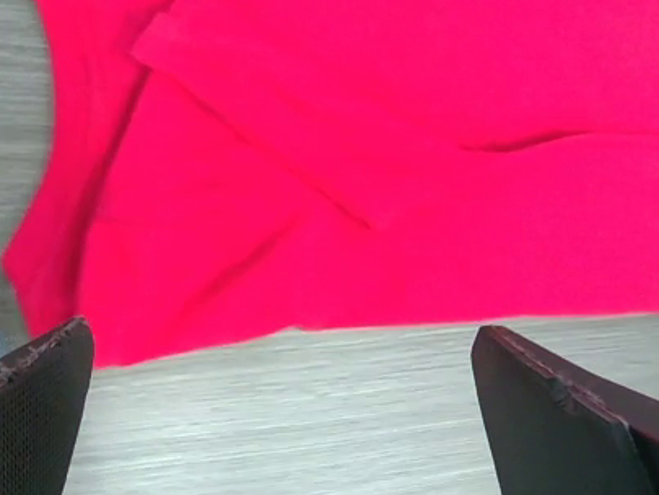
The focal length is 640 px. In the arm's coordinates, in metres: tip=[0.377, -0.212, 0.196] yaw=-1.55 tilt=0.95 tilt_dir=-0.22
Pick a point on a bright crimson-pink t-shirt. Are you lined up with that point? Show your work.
Bright crimson-pink t-shirt: at (440, 93)
Spot straight below the gripper: (180, 308)
Gap right in the picture ≈ 0.142 m
Gap up in the picture ≈ 0.118 m
Picture right, in the arm's axes = (cos(yaw), sin(yaw)) = (cos(-1.55), sin(-1.55)) = (0.021, -1.000)
Picture up, in the arm's axes = (-sin(yaw), cos(yaw)) = (1.000, 0.021)
Move = gap right × picture right + gap up × picture up = 0.142 × (0.021, -1.000) + 0.118 × (1.000, 0.021) = (0.121, -0.140) m
Target = tip + move = (0.377, -0.212) + (0.121, -0.140) = (0.498, -0.352) m
Distance to move = √(0.121² + (-0.140)²) = 0.185 m
Lined up (within 0.02 m)? 0.185 ≥ 0.02, so no
